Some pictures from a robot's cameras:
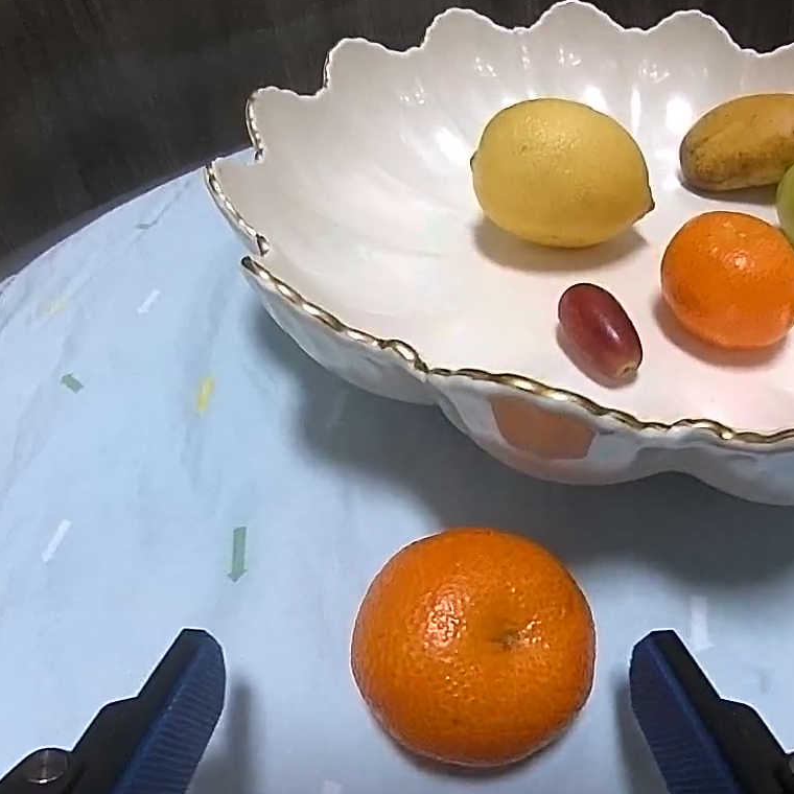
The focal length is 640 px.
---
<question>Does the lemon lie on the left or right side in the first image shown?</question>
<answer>right</answer>
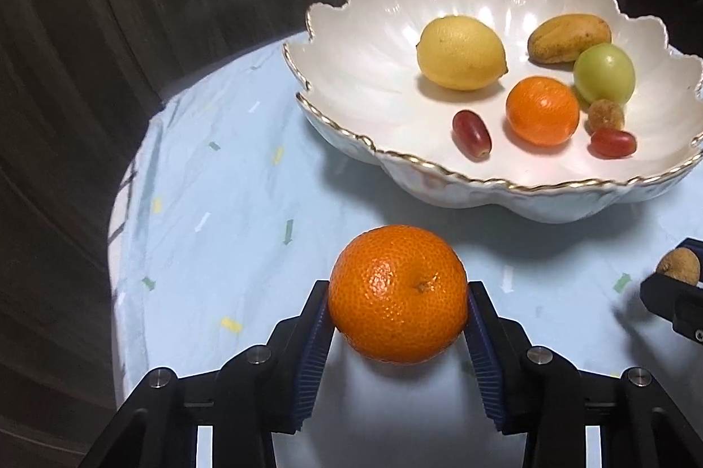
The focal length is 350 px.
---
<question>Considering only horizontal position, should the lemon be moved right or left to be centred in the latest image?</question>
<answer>left</answer>
